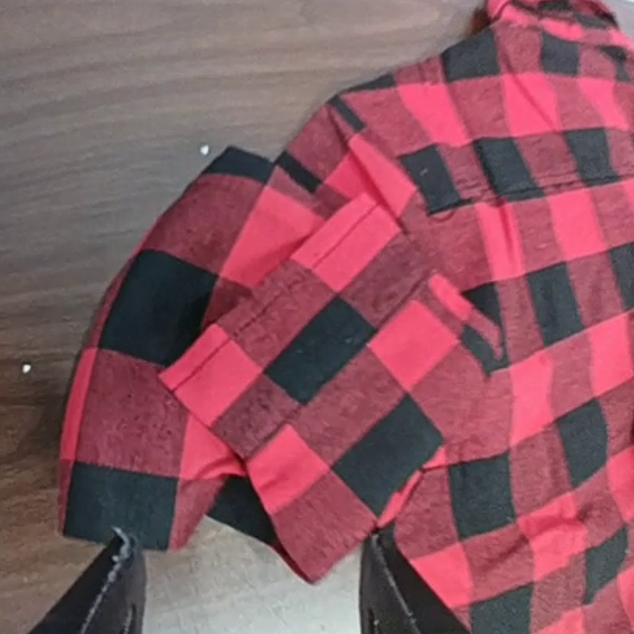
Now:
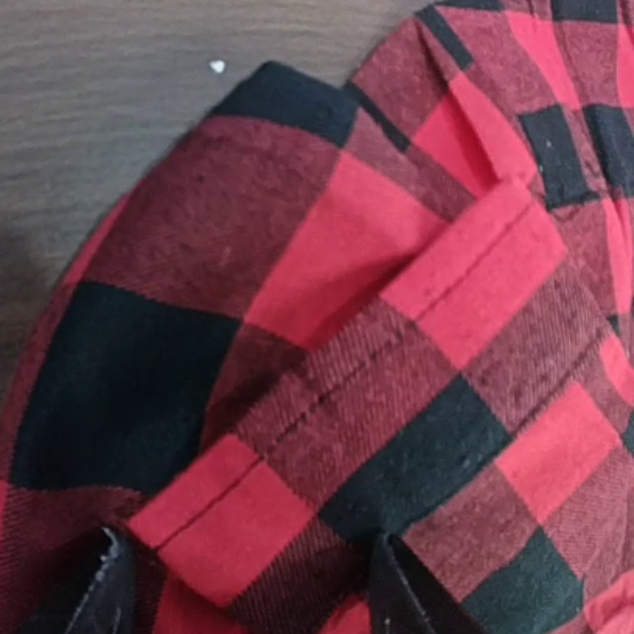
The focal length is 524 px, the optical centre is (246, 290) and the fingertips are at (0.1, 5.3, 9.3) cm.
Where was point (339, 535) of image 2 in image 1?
[276, 383]
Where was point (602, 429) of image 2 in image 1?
[442, 332]
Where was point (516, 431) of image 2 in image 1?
[379, 326]
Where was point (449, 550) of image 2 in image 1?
[349, 403]
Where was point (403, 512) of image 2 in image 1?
[314, 372]
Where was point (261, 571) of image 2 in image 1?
[232, 402]
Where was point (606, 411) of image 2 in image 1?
[444, 320]
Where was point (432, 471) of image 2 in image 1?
[328, 347]
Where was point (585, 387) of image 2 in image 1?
[422, 304]
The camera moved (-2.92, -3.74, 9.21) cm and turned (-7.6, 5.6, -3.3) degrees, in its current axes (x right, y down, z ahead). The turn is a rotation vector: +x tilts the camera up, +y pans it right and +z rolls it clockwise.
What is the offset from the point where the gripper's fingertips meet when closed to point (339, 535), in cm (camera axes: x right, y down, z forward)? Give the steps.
Same point in image 1: (276, 383)
Lens distortion: too large to triangulate
Depth by eye ≈ 8.7 cm
Right of the camera ≈ 1.7 cm
Down from the camera ≈ 4.4 cm
From the fingertips = (right, down, depth) - fingertips = (1.7, 4.4, 8.7) - (0.1, 5.3, 9.3) = (1.6, -0.9, -0.6) cm
Between the fingers? maybe
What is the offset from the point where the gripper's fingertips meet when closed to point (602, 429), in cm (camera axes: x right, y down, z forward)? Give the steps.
Same point in image 1: (442, 332)
Lens distortion: too large to triangulate
Depth by eye ≈ 9.6 cm
Right of the camera ≈ 8.0 cm
Down from the camera ≈ 3.1 cm
From the fingertips = (right, down, depth) - fingertips = (8.0, 3.1, 9.6) - (0.1, 5.3, 9.3) = (7.9, -2.2, 0.3) cm
Between the fingers? no
